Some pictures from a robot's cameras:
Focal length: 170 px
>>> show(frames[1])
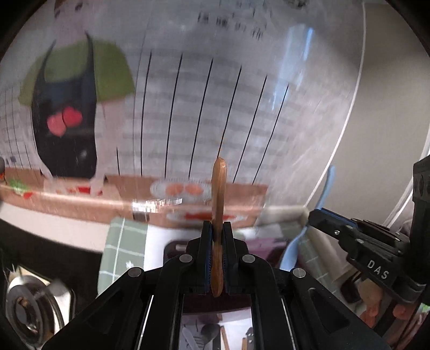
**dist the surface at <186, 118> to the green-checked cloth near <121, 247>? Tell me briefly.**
Just about 24.0 cm.

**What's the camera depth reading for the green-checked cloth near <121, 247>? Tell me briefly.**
23.9 cm from the camera.

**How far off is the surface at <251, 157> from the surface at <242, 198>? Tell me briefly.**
Around 9.2 cm.

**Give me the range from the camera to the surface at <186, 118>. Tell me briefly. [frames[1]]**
Maybe 21.9 cm.

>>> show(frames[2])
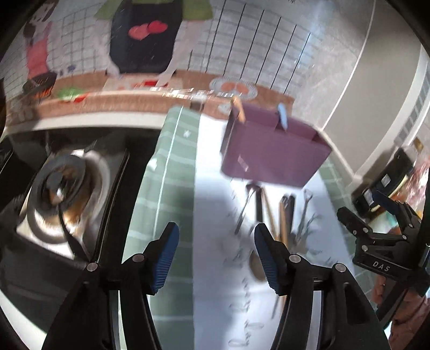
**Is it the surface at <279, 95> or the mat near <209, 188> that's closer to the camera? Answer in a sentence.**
It's the mat near <209, 188>.

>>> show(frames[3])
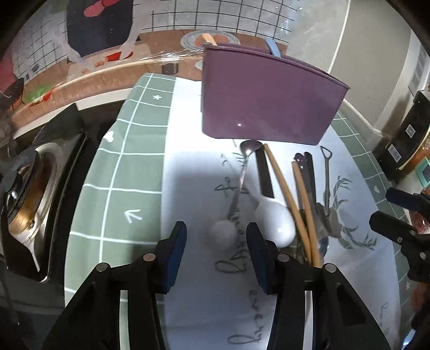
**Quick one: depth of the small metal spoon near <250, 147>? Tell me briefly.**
Looks like 19.2 cm.

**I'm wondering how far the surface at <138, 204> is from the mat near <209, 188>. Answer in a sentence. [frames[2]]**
The distance is about 11.2 cm.

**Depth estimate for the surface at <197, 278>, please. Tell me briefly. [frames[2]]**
Around 17.0 cm.

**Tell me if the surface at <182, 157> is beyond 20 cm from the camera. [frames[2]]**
Yes

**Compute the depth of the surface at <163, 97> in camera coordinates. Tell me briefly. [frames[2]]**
Close to 34.3 cm.

